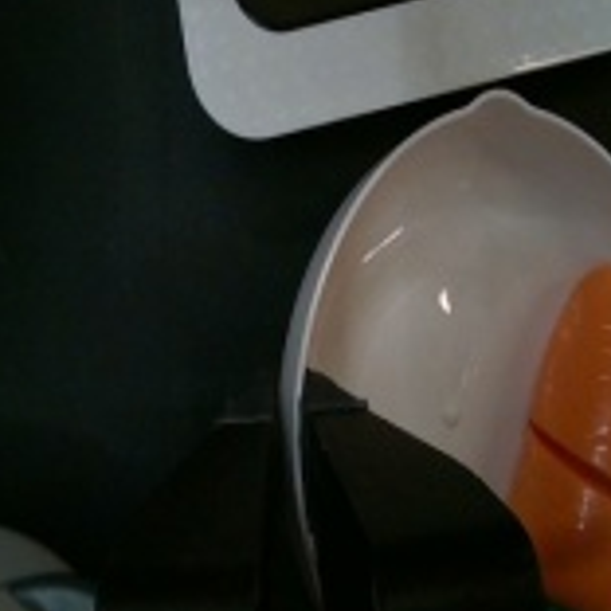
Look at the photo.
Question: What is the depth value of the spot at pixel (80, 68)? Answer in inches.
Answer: ~7.3 inches

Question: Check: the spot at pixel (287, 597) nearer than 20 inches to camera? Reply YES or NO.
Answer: YES

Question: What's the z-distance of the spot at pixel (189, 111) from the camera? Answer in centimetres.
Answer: ~18.8 centimetres

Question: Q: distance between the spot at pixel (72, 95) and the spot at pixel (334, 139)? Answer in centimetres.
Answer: ~8.2 centimetres

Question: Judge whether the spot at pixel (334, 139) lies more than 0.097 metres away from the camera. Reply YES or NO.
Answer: YES

